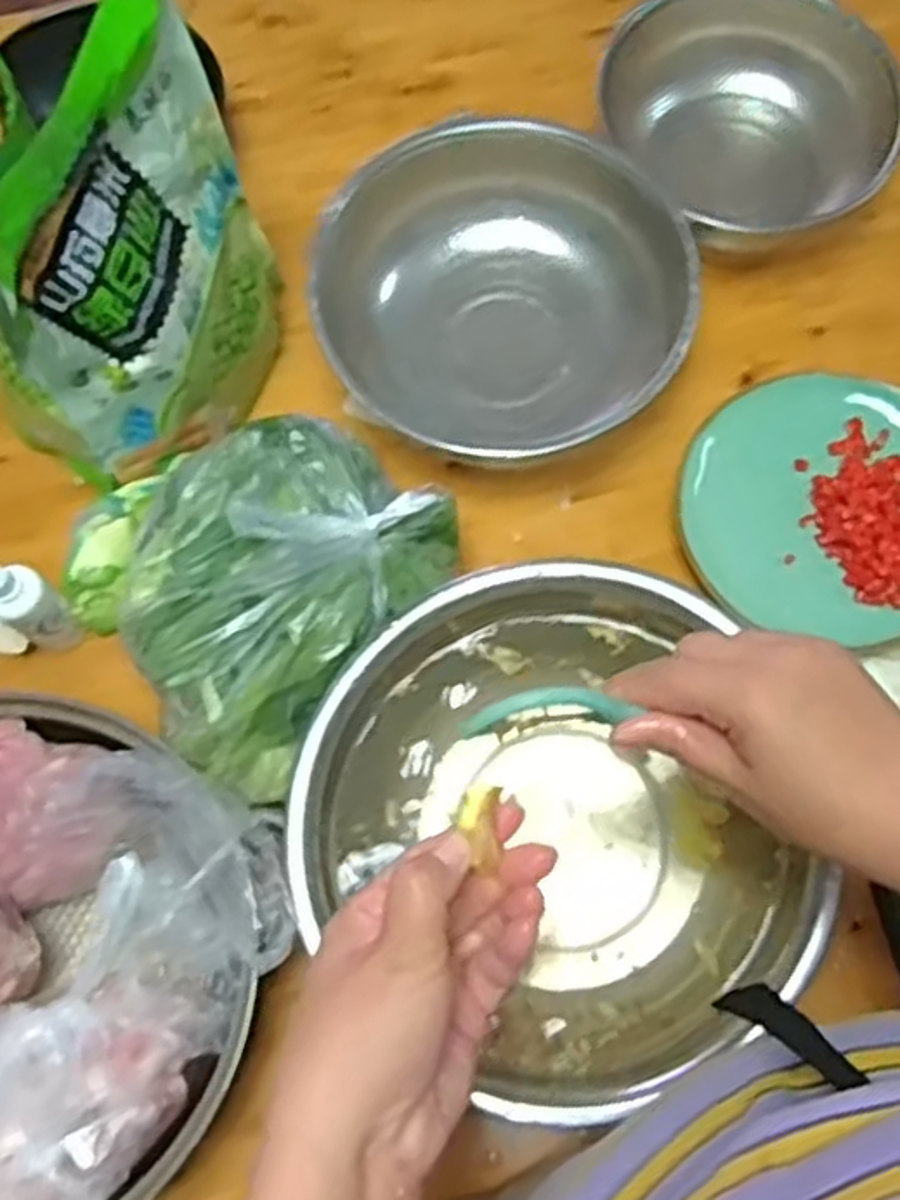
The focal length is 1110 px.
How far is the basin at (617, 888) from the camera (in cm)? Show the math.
Endpoints: (564, 562), (564, 1129)
True span ≈ 32.1 cm
Span in pixels = 1129 - 562 = 567 px
Depth = focal length × true span / span in pixels = 1110 × 32.1 / 567 = 62.8 cm
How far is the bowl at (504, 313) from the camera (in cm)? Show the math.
Endpoints: (307, 292), (702, 292)
True span ≈ 26.5 cm
Span in pixels = 702 - 307 = 395 px
Depth = focal length × true span / span in pixels = 1110 × 26.5 / 395 = 74.5 cm
